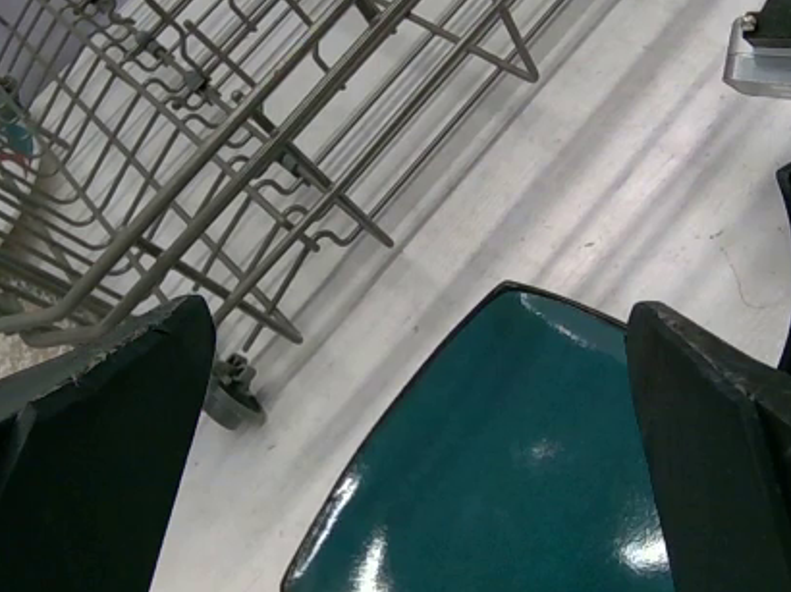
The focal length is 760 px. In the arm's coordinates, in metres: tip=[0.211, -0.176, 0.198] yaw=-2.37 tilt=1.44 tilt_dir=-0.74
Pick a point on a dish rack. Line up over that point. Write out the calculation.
Dish rack: at (274, 2)
Where the gripper would land: (613, 497)
Error right in the picture ≈ -0.188 m
Error up in the picture ≈ 0.333 m
Picture right, in the arm's axes = (cos(yaw), sin(yaw)) = (cos(-2.37), sin(-2.37)) = (-0.717, -0.697)
Picture up, in the arm's axes = (-sin(yaw), cos(yaw)) = (0.697, -0.717)
Move = error right × picture right + error up × picture up = -0.188 × (-0.717, -0.697) + 0.333 × (0.697, -0.717) = (0.367, -0.108) m
Target = tip + move = (0.211, -0.176) + (0.367, -0.108) = (0.578, -0.284) m
Distance to move = √(0.367² + (-0.108)²) = 0.383 m
Lined up already (within 0.02 m)? 0.383 ≥ 0.02, so no
